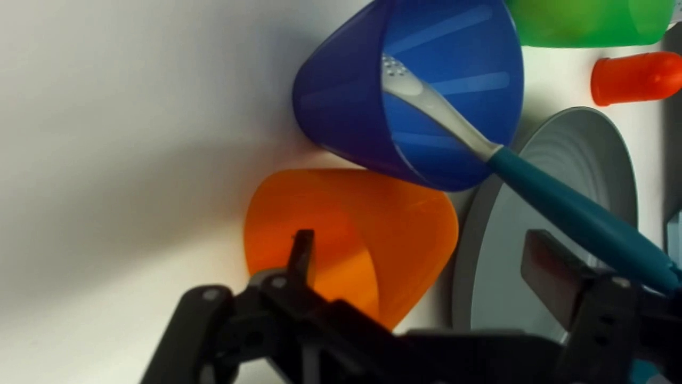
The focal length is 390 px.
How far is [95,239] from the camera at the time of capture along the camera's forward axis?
145mm

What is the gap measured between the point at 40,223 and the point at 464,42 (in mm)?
175

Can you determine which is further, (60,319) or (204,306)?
(60,319)

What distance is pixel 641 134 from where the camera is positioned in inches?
17.62

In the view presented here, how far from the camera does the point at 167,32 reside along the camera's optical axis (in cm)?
15.2

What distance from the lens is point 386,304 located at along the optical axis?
135mm

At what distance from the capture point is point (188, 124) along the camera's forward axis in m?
0.16

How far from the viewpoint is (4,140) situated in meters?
0.13

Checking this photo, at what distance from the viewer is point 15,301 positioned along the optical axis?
134mm

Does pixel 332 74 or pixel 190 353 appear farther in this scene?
pixel 332 74

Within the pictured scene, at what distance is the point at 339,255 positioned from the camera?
14.3 cm

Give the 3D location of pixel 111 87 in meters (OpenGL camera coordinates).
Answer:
(-0.085, 0.039, -0.143)

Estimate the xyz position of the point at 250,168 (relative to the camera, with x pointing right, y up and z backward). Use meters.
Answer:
(-0.042, 0.011, -0.178)

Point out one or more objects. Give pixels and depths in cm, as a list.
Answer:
- teal handle (576, 208): 13.3 cm
- utensil (491, 151): 14.9 cm
- blue cup (415, 133): 19.0 cm
- orange cup (362, 234): 13.3 cm
- plate (501, 261): 30.1 cm

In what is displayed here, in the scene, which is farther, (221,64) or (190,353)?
(221,64)

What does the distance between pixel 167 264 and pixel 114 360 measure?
41 millimetres

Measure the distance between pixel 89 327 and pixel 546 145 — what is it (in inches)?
12.16

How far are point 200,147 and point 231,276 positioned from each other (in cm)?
6.0
